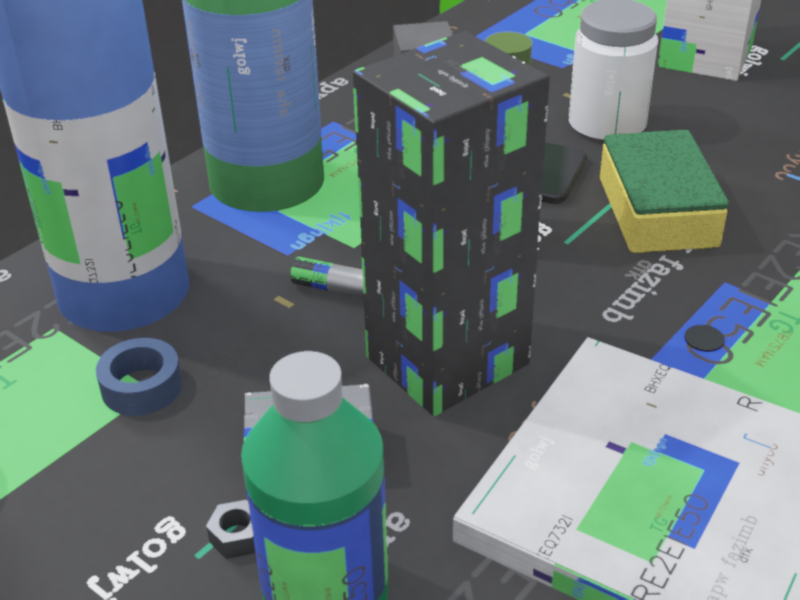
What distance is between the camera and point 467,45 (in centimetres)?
60.9

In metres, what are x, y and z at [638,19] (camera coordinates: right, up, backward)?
(0.179, 0.211, -0.859)

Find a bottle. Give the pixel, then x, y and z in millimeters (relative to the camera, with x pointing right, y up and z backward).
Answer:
(316, 489), at (-35, -81, -486)

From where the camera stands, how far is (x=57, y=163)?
2.162 ft

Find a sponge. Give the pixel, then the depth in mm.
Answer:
(662,191), 784 mm

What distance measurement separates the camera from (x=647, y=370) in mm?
672

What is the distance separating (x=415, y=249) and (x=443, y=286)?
0.083 feet

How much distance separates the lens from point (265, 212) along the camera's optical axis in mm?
841

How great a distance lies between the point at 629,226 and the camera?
0.789 m

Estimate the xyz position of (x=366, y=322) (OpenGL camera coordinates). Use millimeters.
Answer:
(-20, -14, -693)

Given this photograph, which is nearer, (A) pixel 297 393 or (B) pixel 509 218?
(A) pixel 297 393

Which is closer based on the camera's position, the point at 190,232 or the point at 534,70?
the point at 534,70

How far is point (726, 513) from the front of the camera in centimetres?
58.6

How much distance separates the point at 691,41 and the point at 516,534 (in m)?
0.561

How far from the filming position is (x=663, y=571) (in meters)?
0.558

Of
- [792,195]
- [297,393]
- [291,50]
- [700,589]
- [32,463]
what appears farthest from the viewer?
[792,195]

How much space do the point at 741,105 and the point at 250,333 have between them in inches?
18.71

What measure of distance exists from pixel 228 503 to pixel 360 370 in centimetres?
13.6

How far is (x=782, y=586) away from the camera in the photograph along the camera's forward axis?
55.0 centimetres
